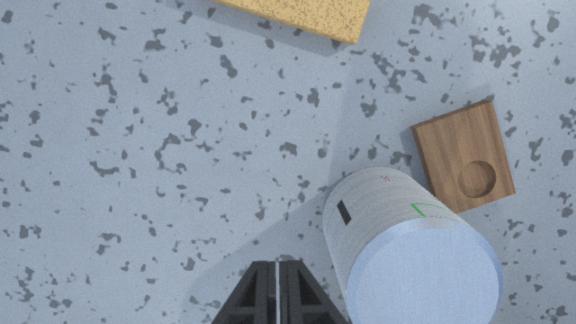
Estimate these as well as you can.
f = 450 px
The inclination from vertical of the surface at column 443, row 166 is 90 degrees.
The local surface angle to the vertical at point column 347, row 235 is 0 degrees.
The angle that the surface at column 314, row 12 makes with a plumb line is 90 degrees.
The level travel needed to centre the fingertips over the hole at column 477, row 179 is 13 centimetres.
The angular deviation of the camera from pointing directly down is 12 degrees.
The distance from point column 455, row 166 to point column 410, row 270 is 12 centimetres.
